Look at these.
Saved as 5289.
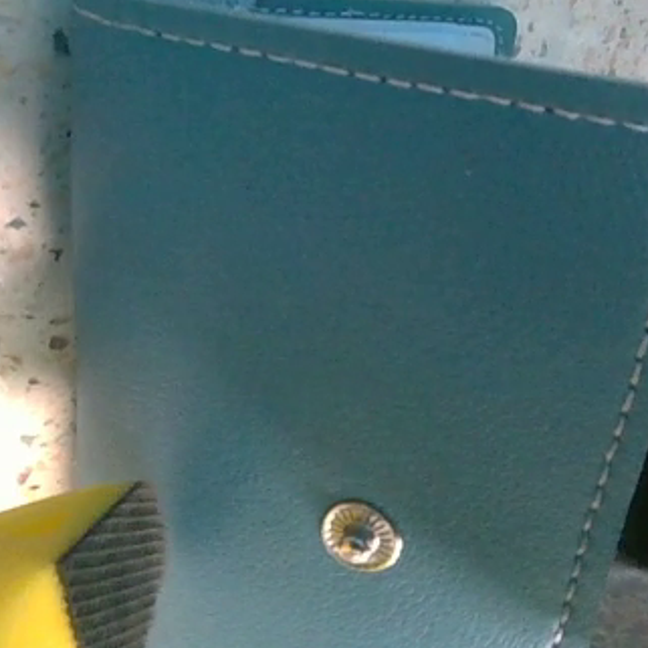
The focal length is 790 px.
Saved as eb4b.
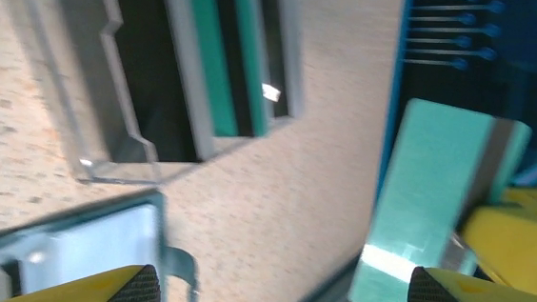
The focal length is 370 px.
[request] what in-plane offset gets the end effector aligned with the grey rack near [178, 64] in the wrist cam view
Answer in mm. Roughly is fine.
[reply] Left by 49 millimeters and up by 30 millimeters.
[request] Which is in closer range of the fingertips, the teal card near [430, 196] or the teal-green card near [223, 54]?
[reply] The teal card.
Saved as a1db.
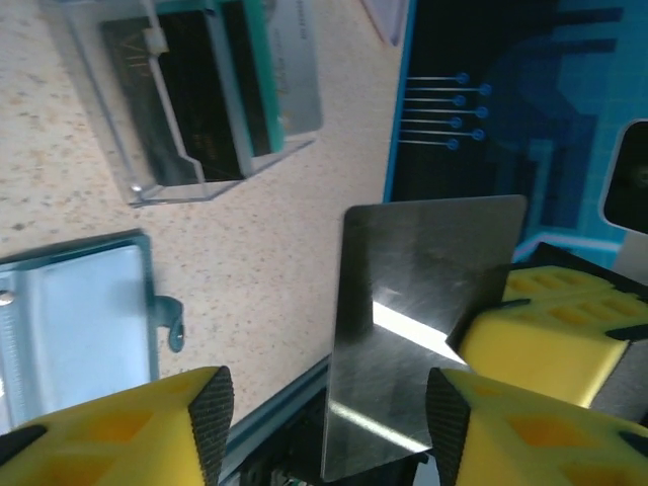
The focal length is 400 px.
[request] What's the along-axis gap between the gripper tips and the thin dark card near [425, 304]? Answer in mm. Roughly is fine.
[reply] About 19 millimeters.
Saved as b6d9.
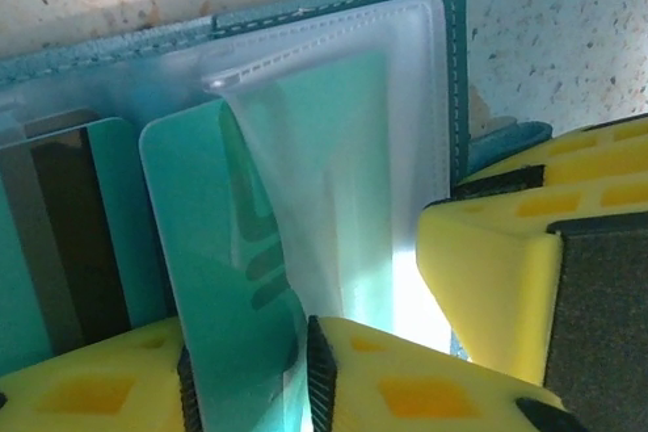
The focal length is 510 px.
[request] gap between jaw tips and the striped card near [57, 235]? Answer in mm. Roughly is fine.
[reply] About 43 millimeters.
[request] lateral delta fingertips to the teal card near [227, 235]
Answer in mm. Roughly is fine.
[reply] Left by 5 millimeters.
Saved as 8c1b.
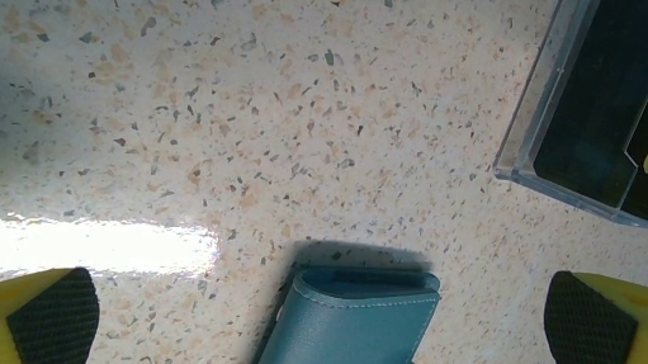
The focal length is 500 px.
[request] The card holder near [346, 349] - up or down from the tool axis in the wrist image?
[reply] Down.
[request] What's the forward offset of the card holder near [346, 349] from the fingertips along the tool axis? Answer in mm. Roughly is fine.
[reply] About 50 millimeters.
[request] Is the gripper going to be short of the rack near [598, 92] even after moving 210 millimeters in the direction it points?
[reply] Nope.
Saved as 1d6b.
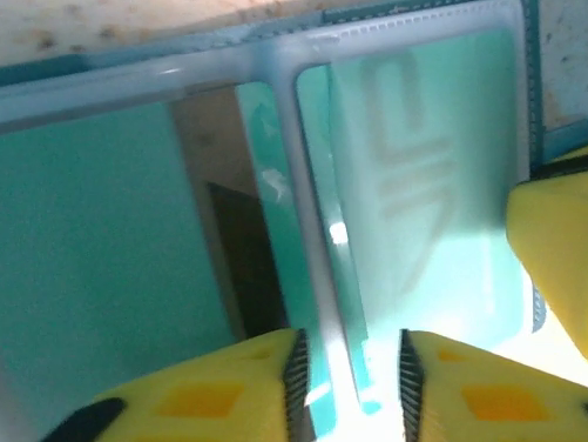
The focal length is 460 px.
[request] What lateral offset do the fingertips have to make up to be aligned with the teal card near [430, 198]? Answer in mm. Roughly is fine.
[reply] Right by 18 millimeters.
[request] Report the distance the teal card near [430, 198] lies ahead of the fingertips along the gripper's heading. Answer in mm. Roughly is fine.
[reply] About 27 millimeters.
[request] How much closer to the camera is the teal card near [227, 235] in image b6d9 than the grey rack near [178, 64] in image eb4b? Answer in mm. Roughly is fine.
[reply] 97 millimeters.
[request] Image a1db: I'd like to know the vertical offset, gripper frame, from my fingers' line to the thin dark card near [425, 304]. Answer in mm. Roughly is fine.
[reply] Up by 11 millimeters.
